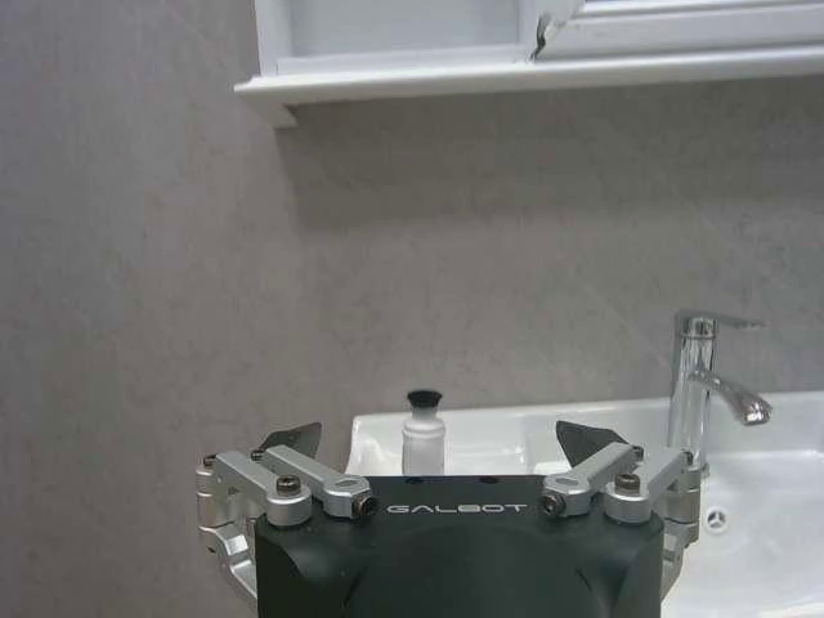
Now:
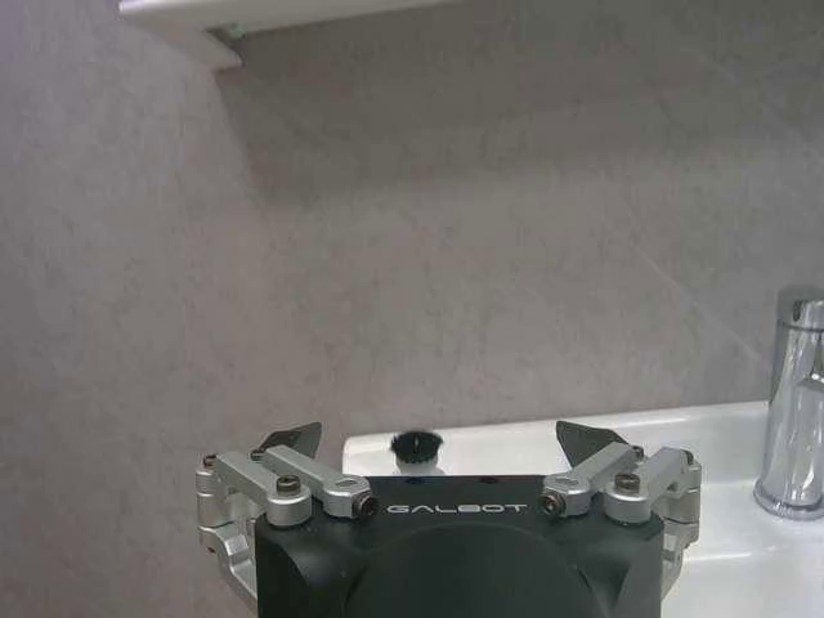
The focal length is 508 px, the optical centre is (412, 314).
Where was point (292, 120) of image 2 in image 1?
[332, 168]
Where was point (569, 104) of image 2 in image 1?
[535, 173]
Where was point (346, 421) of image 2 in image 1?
[355, 403]
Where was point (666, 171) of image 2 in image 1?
[602, 225]
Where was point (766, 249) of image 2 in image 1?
[672, 284]
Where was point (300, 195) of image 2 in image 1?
[333, 224]
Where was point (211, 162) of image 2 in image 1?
[265, 195]
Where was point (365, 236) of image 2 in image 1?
[380, 258]
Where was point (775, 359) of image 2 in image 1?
[674, 361]
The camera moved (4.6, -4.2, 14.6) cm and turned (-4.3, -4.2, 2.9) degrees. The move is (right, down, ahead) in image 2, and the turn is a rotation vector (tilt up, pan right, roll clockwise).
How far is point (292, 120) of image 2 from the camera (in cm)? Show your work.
Same point in image 1: (332, 168)
Lens distortion: small
With the camera's turn undone = (332, 168) rotated by (4.3, 4.2, -2.9) degrees = (360, 131)
Parallax in x = 360 - 292 = 68 px
Pixels from centre = 360 - 412 = -52 px
Depth = (focal length * move right - pixels from centre * move ahead) / parallax = (508 * 4.6 - (-52) * 14.6) / 68 = (2336.8 - (-759.2)) / 68 = 3096 / 68 = 45.5 cm
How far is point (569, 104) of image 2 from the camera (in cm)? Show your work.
Same point in image 1: (535, 173)
Lens distortion: small
With the camera's turn undone = (535, 173) rotated by (4.3, 4.2, -2.9) degrees = (570, 120)
Parallax in y = 120 - 104 = 16 px
Pixels from centre = 120 - 314 = -194 px
Depth = (focal length * move down - pixels from centre * move ahead) / parallax = (508 * (-4.2) - (-194) * 14.6) / 16 = (-2133.6 - (-2832.4)) / 16 = 698.8 / 16 = 43.7 cm
